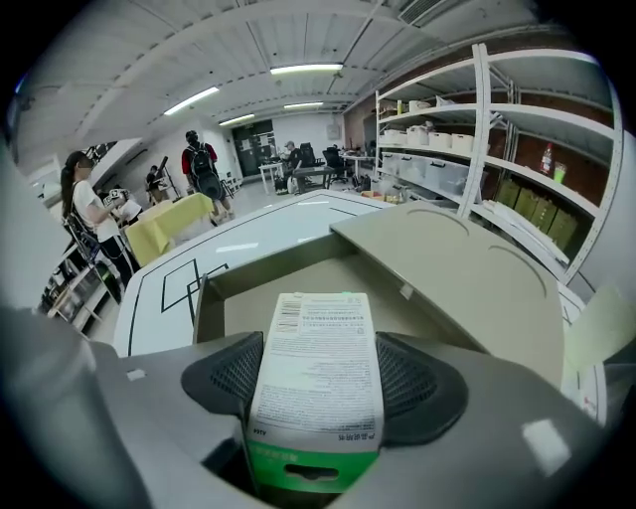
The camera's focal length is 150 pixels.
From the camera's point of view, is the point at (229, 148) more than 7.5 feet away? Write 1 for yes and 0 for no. 1
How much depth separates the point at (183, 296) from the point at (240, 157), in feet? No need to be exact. 15 feet.
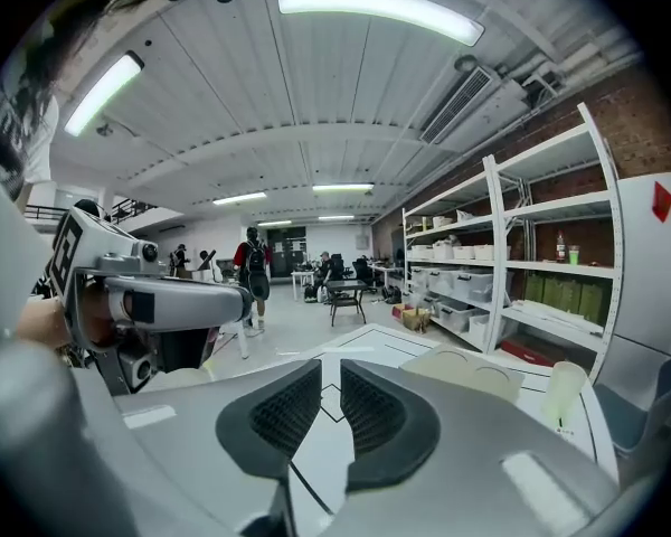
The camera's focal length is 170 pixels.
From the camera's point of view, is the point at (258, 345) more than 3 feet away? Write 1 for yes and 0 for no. 1
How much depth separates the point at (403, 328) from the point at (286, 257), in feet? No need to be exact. 9 feet.
